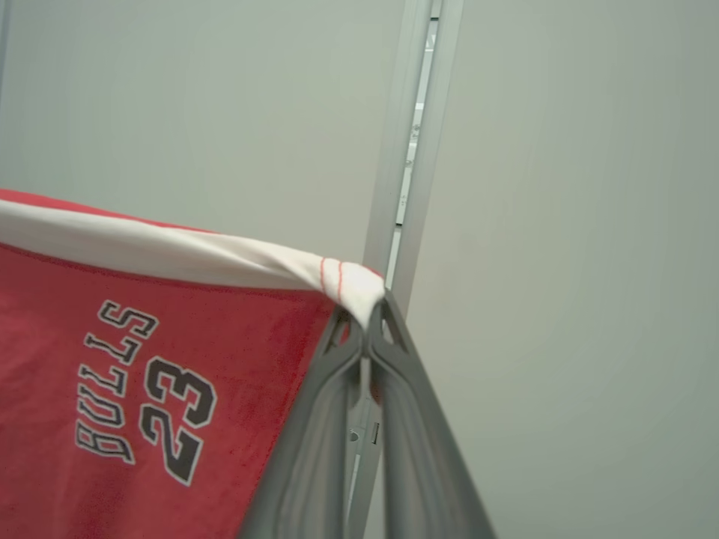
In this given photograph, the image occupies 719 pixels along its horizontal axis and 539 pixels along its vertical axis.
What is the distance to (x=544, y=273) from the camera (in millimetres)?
458

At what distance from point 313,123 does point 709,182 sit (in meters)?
0.472

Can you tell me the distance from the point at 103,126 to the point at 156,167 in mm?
126

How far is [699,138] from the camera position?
0.398 metres

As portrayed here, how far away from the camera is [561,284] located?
45.5 centimetres

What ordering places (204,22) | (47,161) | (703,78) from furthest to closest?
1. (47,161)
2. (204,22)
3. (703,78)

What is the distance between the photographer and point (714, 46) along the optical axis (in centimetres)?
39.0

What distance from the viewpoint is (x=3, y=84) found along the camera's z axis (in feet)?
2.074

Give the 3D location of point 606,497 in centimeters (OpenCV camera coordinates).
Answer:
(31.1, 28.8, 45.9)

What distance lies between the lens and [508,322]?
47.7 cm

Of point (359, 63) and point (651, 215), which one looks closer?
point (651, 215)

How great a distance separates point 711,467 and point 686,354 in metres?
0.140

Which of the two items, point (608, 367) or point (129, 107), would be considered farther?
point (129, 107)

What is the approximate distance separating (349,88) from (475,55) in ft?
0.530

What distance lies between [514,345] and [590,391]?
0.103 meters

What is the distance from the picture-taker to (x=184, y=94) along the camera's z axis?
0.549 meters

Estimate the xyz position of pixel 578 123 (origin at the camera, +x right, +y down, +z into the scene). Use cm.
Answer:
(25.7, -17.1, 43.1)

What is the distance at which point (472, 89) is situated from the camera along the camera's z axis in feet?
1.481

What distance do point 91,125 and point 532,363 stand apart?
30.16 inches

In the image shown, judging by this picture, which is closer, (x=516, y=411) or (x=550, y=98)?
(x=550, y=98)

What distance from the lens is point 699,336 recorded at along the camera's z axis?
0.415 m

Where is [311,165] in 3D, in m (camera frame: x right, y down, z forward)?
(-0.066, -0.145, 0.514)

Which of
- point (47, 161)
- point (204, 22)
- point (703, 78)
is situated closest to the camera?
point (703, 78)
